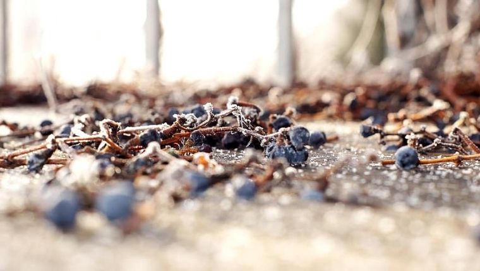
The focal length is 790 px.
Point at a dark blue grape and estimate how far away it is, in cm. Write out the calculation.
Position in the image: (60, 206)
Endpoints: (50, 187), (71, 227)
Span in the image = √((71 - 50)² + (227 - 187)²) = 45 px
Physical span ≈ 1.1 cm
Depth = focal length · physical span / span in the image = 790 · 1.1 / 45 = 19.3 cm
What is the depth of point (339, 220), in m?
0.208
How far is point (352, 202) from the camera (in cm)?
22.0
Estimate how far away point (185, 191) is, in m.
0.225
